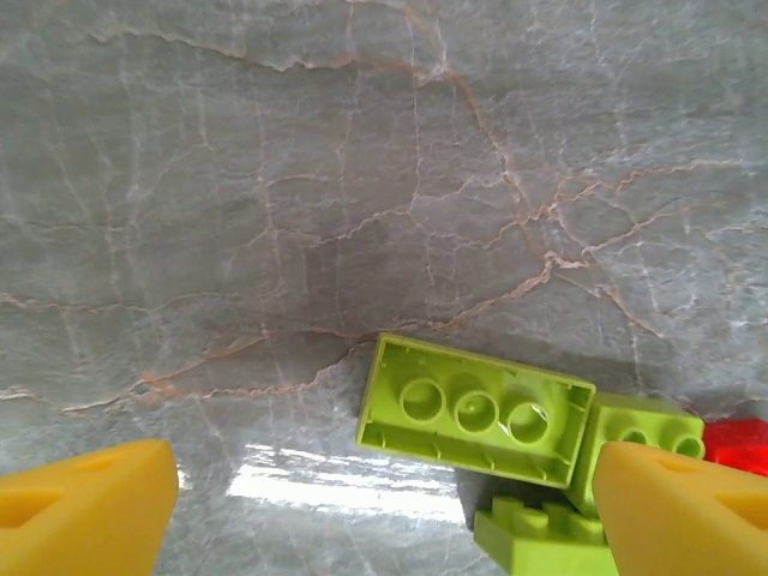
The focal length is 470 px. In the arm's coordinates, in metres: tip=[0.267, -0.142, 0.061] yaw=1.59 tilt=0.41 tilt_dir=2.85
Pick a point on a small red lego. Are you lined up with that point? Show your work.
Small red lego: at (735, 443)
Going straight down, the gripper lands at: (367, 405)
Offset right in the picture ≈ 0.110 m
Offset up in the picture ≈ -0.016 m
Picture right, in the arm's axes = (cos(yaw), sin(yaw)) = (cos(1.59), sin(1.59)) = (-0.019, 1.000)
Picture up, in the arm's axes = (-sin(yaw), cos(yaw)) = (-1.000, -0.019)
Move = offset right * picture right + offset up * picture up = 0.110 * (-0.019, 1.000) + (-0.016) * (-1.000, -0.019) = (0.014, 0.110) m
Goal = tip + move = (0.267, -0.142) + (0.014, 0.110) = (0.281, -0.032) m
Length of the move = sqrt(0.014^2 + 0.110^2) = 0.111 m
Lined up (within 0.02 m)? 0.111 >= 0.02, so no
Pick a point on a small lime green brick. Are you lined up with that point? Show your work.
Small lime green brick: at (444, 405)
Going straight down, the gripper lands at: (367, 405)
Offset right in the picture ≈ 0.021 m
Offset up in the picture ≈ 0.000 m
Picture right, in the arm's axes = (cos(yaw), sin(yaw)) = (cos(1.59), sin(1.59)) = (-0.019, 1.000)
Picture up, in the arm's axes = (-sin(yaw), cos(yaw)) = (-1.000, -0.019)
Move = offset right * picture right + offset up * picture up = 0.021 * (-0.019, 1.000) + 0.000 * (-1.000, -0.019) = (0.000, 0.021) m
Goal = tip + move = (0.267, -0.142) + (0.000, 0.021) = (0.267, -0.121) m
Length of the move = sqrt(0.000^2 + 0.021^2) = 0.021 m
Lined up (within 0.02 m)? 0.021 >= 0.02, so no
